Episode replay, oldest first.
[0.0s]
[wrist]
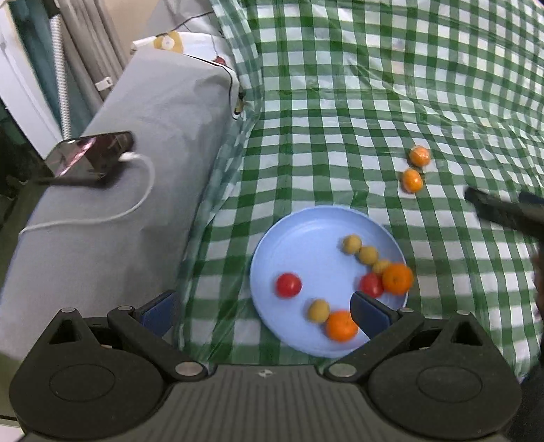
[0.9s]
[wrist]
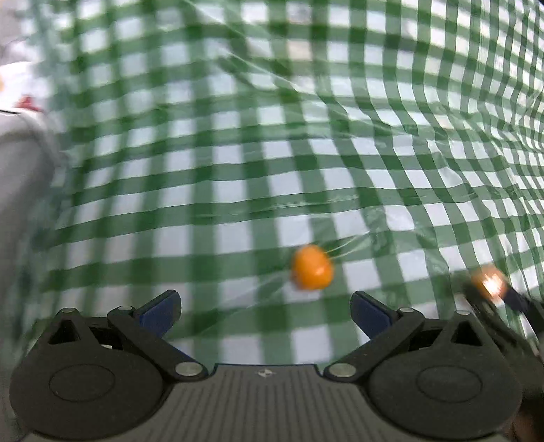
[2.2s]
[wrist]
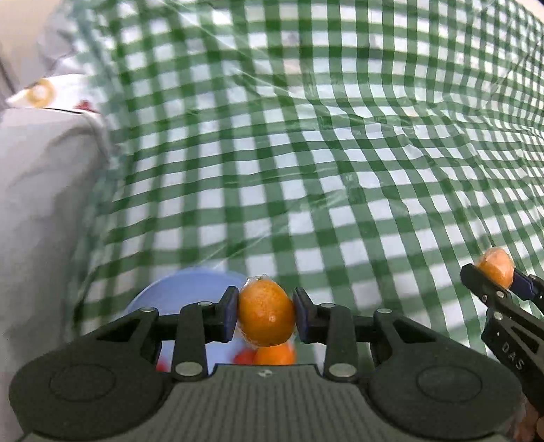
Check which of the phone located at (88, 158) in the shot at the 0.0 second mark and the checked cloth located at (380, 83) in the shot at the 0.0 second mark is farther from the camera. The checked cloth
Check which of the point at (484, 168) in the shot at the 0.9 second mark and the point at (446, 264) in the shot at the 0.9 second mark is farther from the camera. The point at (484, 168) in the shot at the 0.9 second mark
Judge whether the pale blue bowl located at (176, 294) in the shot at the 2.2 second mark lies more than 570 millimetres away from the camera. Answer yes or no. No
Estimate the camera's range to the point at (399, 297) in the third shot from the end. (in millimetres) 281 millimetres
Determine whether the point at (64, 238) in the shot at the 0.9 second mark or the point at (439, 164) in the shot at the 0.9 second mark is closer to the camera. The point at (64, 238) in the shot at the 0.9 second mark
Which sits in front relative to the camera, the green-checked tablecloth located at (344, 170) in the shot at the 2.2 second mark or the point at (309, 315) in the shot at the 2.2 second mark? The point at (309, 315) in the shot at the 2.2 second mark
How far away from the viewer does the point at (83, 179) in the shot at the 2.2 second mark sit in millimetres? 325 millimetres
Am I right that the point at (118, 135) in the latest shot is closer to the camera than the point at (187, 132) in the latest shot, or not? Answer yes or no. Yes
